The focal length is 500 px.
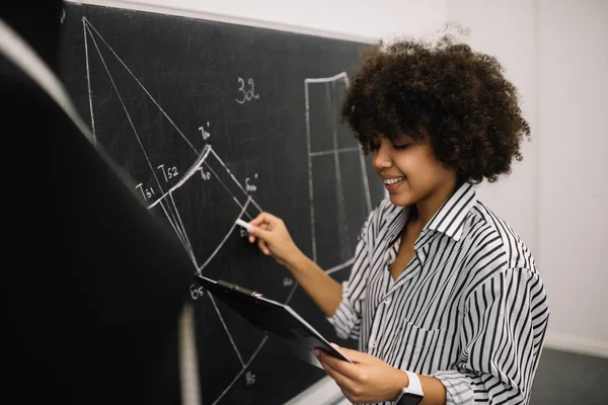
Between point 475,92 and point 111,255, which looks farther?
point 475,92

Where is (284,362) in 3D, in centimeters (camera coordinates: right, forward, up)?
(-6, 142, -46)

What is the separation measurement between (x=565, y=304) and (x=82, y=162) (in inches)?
98.6

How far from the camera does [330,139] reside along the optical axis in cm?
160

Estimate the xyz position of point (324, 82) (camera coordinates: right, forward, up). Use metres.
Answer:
(0.07, 1.57, 0.38)

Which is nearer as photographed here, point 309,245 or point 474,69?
point 474,69

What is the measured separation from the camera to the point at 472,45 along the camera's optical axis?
8.85ft

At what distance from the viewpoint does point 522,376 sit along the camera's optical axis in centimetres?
96

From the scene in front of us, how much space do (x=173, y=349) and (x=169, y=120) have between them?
18.9 inches

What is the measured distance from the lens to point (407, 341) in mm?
1070

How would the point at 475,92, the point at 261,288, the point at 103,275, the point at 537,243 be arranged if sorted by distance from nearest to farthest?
the point at 103,275
the point at 475,92
the point at 261,288
the point at 537,243

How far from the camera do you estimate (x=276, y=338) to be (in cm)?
106

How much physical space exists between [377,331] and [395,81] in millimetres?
566

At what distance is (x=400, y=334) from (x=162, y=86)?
735 mm

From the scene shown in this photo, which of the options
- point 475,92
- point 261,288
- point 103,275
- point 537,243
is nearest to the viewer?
point 103,275

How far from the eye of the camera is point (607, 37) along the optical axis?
2.27 metres

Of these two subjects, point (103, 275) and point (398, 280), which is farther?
point (398, 280)

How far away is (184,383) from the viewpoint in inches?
42.9

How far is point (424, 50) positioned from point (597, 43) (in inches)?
65.3

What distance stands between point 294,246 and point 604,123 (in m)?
1.83

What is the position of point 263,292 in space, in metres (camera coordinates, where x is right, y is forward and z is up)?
(-0.11, 1.35, -0.24)

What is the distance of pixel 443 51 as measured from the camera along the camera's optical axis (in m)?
1.09

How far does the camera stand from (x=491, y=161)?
1.11 metres
